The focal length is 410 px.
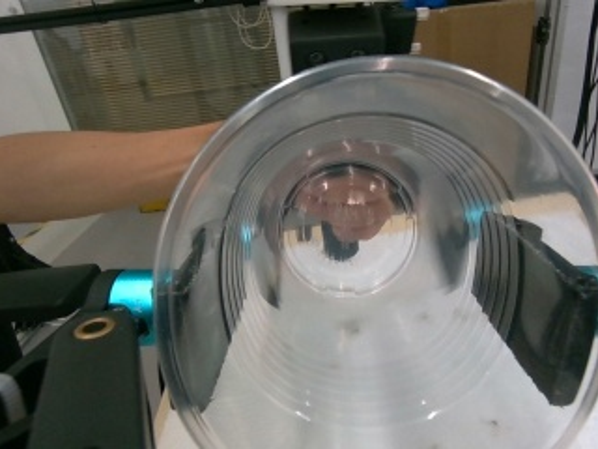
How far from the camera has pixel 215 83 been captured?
244.1cm

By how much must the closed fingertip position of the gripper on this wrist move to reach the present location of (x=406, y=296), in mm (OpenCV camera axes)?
(22, 17, 21)

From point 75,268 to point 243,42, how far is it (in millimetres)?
2086

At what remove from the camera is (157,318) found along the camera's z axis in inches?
3.26

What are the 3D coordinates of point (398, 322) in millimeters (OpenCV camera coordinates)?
(33, 32, 131)

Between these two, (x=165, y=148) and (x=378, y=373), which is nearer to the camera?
(x=378, y=373)

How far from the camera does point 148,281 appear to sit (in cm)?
8.9

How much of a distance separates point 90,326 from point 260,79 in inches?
99.09

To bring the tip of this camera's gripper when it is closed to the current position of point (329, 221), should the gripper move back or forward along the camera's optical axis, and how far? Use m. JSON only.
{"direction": "forward", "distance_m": 0.025}

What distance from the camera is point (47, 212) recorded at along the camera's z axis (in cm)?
38.0

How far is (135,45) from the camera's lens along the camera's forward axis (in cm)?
234.6

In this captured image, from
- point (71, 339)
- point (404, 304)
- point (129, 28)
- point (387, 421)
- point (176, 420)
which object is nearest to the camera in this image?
point (71, 339)

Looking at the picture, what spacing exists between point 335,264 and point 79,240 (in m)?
2.52

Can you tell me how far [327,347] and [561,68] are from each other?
2187 mm

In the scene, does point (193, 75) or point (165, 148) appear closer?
point (165, 148)

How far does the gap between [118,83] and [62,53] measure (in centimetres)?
32.8

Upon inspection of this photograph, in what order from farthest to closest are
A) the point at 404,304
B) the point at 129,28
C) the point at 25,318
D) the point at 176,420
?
the point at 129,28, the point at 25,318, the point at 176,420, the point at 404,304

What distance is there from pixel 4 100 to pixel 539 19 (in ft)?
9.03

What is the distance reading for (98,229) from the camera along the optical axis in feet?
8.01

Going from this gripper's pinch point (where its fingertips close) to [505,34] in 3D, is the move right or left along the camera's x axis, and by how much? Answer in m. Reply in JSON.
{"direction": "right", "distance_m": 0.909}

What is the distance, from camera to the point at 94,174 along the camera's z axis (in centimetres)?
35.7

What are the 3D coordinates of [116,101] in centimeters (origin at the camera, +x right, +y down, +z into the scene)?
(-110.5, -74.5, 251.3)

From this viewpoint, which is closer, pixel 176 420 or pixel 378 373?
pixel 378 373

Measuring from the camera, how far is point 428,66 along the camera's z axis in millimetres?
81

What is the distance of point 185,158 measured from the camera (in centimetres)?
34.6

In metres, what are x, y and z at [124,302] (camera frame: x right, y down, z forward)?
(-0.036, 0.016, 0.085)

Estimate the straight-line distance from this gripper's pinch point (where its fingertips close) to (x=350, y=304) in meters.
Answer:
0.03
